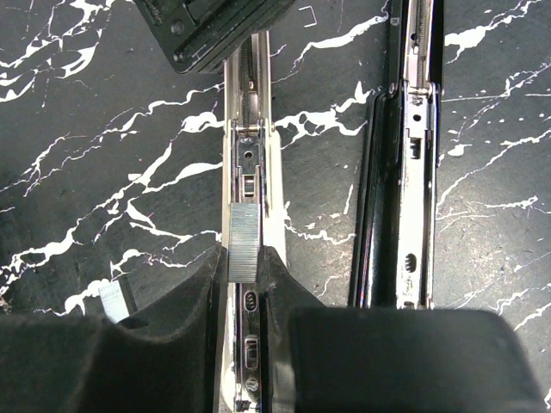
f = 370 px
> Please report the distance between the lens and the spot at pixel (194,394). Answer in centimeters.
About 6.8 cm from the camera.
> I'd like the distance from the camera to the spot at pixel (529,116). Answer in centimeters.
Around 21.1 cm.
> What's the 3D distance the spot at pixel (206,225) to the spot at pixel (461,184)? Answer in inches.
Just about 5.6 in.
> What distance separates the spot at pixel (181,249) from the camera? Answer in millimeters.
It's about 207 mm away.
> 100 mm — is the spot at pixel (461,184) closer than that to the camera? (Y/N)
N
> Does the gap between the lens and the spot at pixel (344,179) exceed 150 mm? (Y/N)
Y
